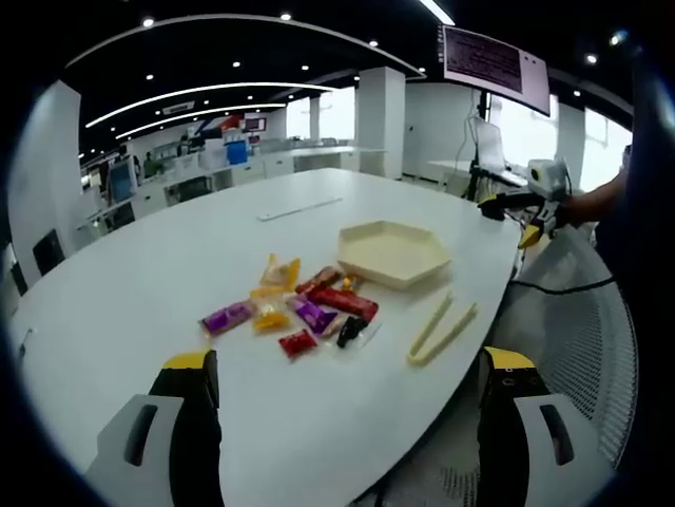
How far is the surface at [389, 276] away from the surface at [176, 167]? Tell me briefly. Straight line: 7.9 ft.
What's the z-distance of the surface at [176, 167] from the camera? Tell me briefly. Approximately 5.4 ft.
Let me know the depth of the surface at [327, 101]. Answer in a sentence. The surface at [327, 101] sits about 17.0 ft away.
What's the camera depth reading for the surface at [245, 152]? Tell me briefly. About 7.1 ft.
The surface at [454, 162] is how far from the camera? Tell me briefly. 8.5 ft from the camera.
How far does the camera sit from the surface at [418, 92]? Tell me briefly. Approximately 12.8 ft.
